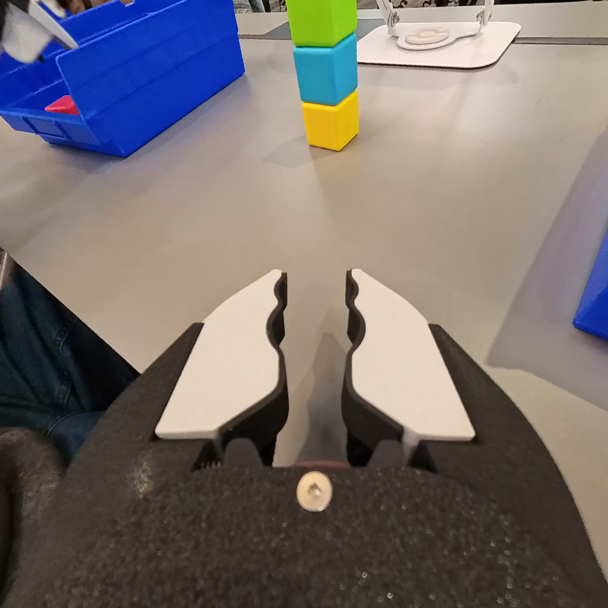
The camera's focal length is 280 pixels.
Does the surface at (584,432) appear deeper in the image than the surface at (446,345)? Yes.
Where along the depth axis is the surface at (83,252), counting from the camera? Approximately 10.5 inches.
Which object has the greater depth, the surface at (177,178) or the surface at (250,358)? The surface at (177,178).
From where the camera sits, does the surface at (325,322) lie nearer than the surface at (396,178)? Yes.
